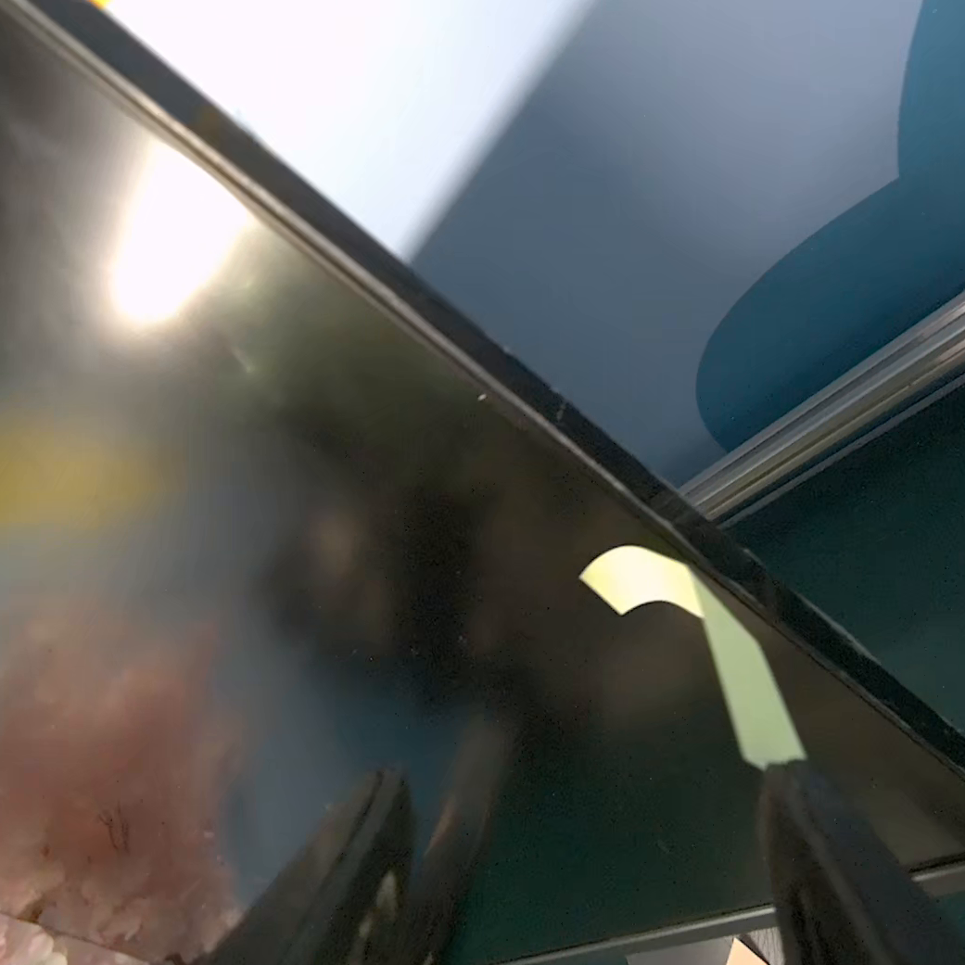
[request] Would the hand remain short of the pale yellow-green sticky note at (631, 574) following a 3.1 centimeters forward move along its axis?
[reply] yes
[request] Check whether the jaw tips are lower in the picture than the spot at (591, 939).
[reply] no
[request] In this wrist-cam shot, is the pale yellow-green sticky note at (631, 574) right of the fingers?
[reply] yes
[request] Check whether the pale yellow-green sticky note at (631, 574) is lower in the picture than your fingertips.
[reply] no
